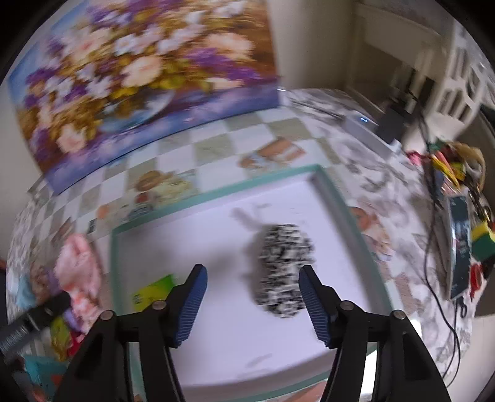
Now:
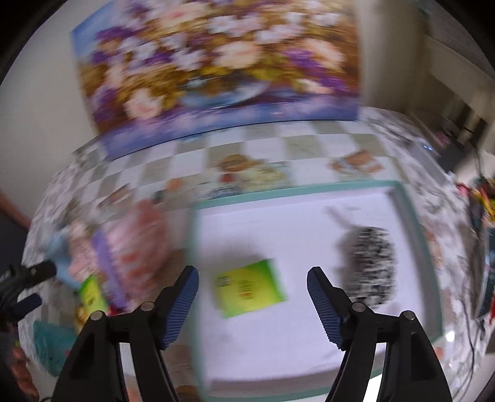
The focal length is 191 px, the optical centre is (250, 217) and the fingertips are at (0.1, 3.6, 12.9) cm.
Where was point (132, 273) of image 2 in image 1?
[75, 301]
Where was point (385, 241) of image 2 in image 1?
[292, 240]
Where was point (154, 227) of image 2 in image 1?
[86, 256]
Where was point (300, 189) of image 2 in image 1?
[204, 195]
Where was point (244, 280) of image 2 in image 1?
[151, 297]
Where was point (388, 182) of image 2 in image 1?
[307, 168]
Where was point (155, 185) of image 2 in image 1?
[89, 215]
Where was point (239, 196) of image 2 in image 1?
[148, 215]
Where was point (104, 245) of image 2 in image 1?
[54, 278]
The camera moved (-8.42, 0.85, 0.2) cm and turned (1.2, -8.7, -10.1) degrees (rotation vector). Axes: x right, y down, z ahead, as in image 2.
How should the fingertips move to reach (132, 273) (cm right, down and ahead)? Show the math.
Same point in image 1: (75, 301)
Lens distortion: too large to triangulate
Depth ≈ 17.4 cm
Right of the camera ≈ -13.1 cm
Down from the camera ≈ 6.2 cm
Offset = (right, down, depth) − fingertips = (-13.1, 6.2, 17.4) − (0.1, 3.6, 12.9) = (-13.2, 2.6, 4.5) cm
If I closed now, would that point be between the fingertips? no
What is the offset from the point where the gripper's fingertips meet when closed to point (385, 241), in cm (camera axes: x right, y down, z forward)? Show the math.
Same point in image 1: (292, 240)
Lens distortion: too large to triangulate
Depth ≈ 16.4 cm
Right of the camera ≈ 14.3 cm
Down from the camera ≈ 2.6 cm
Offset = (right, down, depth) − fingertips = (14.3, 2.6, 16.4) − (0.1, 3.6, 12.9) = (14.2, -1.0, 3.5) cm
If I closed now, would that point be between the fingertips? no
